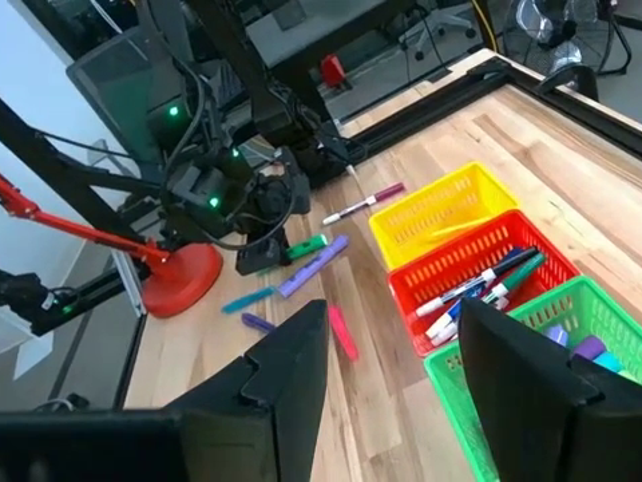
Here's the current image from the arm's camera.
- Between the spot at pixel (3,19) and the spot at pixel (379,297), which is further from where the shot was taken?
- the spot at pixel (3,19)
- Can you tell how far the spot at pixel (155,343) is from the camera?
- approximately 67.9 centimeters
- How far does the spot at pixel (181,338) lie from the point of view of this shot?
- approximately 65.7 centimeters
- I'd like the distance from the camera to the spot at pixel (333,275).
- approximately 58.7 centimeters
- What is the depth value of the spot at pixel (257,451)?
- approximately 5.4 centimeters
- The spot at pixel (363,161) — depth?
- approximately 77.2 centimeters
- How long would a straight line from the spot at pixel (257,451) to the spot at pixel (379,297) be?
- approximately 47.0 centimeters
